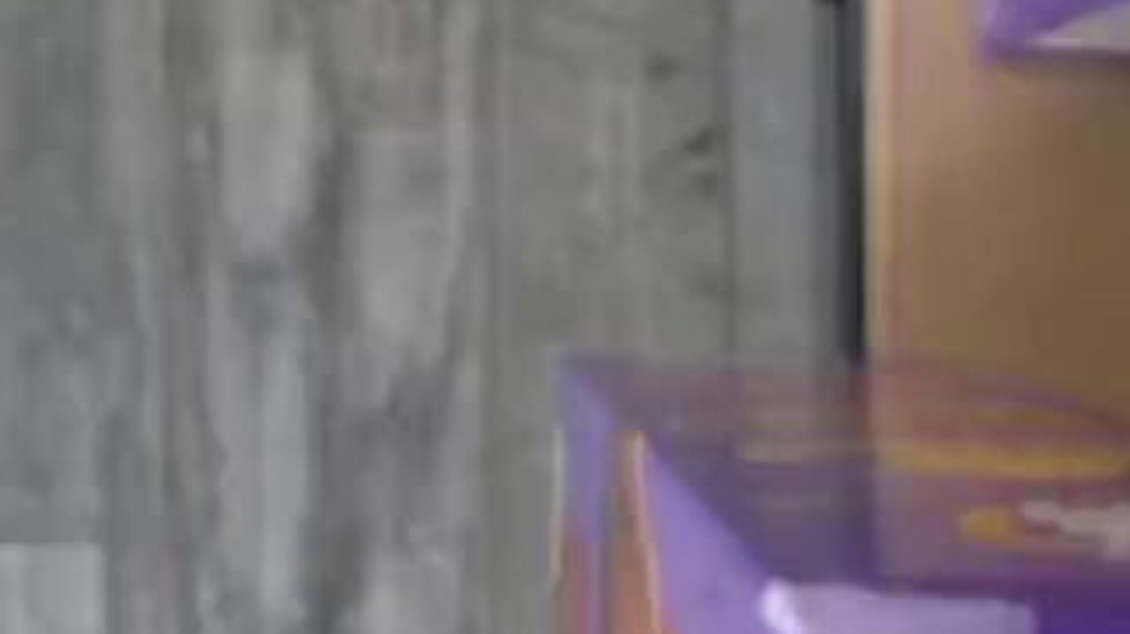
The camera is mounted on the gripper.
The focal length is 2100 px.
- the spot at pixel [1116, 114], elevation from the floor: 7.1 cm.
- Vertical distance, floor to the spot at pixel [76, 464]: 0.0 cm.
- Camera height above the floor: 41.1 cm.
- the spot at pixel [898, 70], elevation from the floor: 6.8 cm.
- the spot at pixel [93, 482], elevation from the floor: 0.0 cm.
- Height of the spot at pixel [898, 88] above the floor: 6.8 cm.
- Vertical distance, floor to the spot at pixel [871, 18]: 6.5 cm.
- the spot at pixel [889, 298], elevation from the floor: 6.8 cm.
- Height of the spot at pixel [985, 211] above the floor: 6.9 cm.
